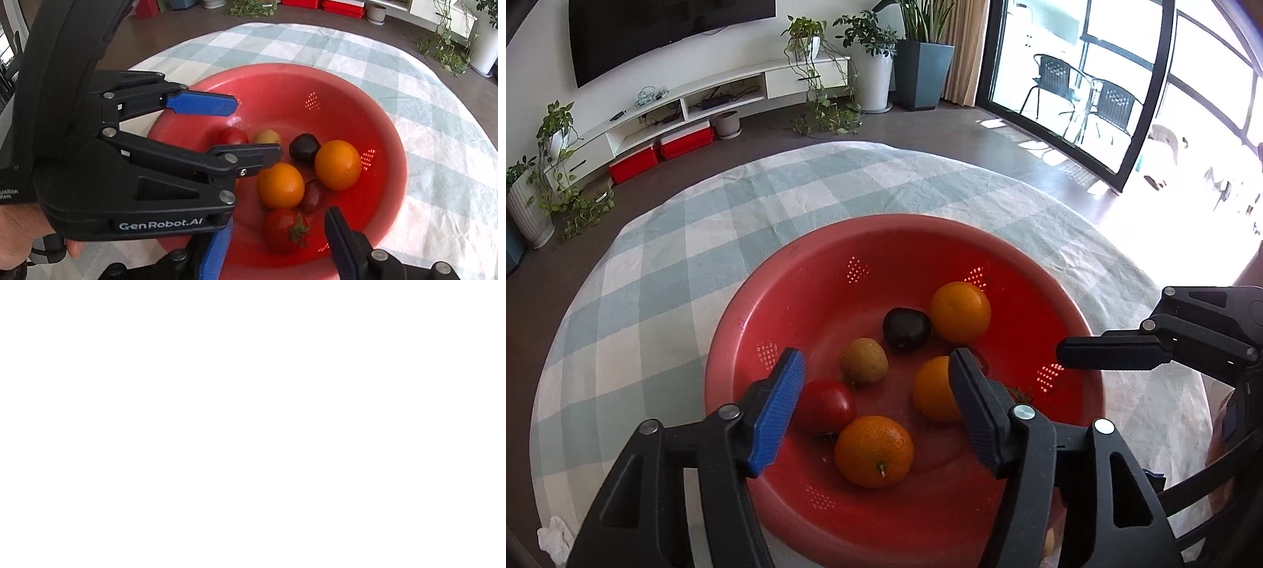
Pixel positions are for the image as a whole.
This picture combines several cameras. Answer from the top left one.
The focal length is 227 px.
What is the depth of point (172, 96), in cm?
14.4
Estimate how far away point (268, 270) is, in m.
0.105
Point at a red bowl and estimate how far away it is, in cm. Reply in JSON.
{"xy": [387, 127], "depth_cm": 16.0}
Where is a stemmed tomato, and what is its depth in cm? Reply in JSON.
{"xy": [284, 230], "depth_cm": 14.3}
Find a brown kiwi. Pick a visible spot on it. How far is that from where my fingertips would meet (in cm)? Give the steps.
Where the fingertips would meet: at (279, 217), depth ≈ 12.9 cm
Brown kiwi: at (266, 136), depth ≈ 19.4 cm
Ahead = object depth − fingertip depth = 19.4 − 12.9 = 6.5 cm
Right of the fingertips ≈ -1.1 cm
Down from the fingertips ≈ -5.2 cm
Straight-line distance = √(ahead² + right² + down²) = √(6.5² + (-1.1)² + (-5.2)²) = 8.4 cm
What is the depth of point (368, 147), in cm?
17.4
